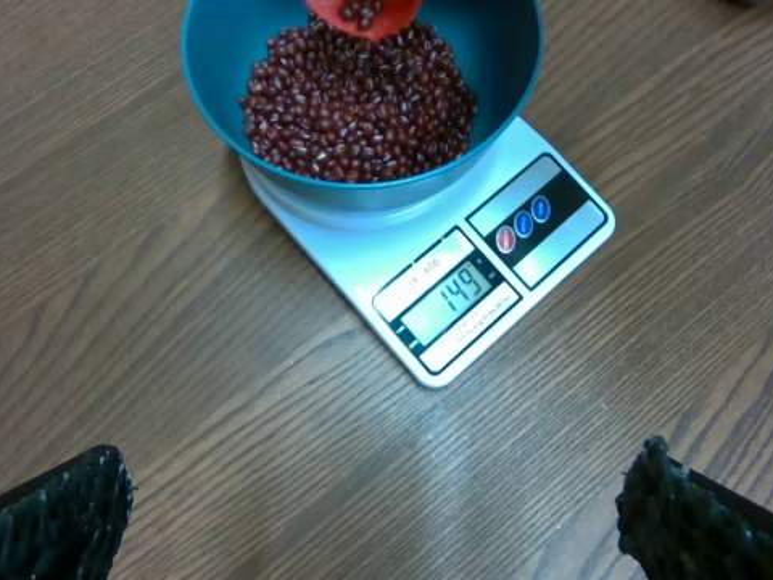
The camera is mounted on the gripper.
[INFO] offset from gripper axis to the teal bowl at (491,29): Right by 6 centimetres; up by 8 centimetres
[INFO] required lateral move for the white scale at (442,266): Right
[INFO] end effector to the white scale axial: 20 centimetres
[INFO] the teal bowl ahead of fingertips along the gripper's axis: 24 centimetres
